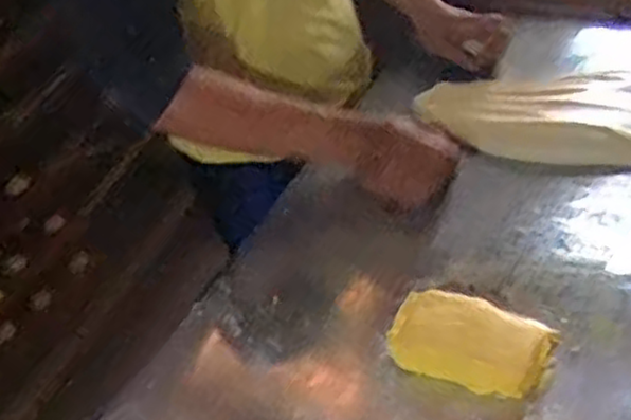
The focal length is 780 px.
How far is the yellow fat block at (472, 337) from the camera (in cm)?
72.8
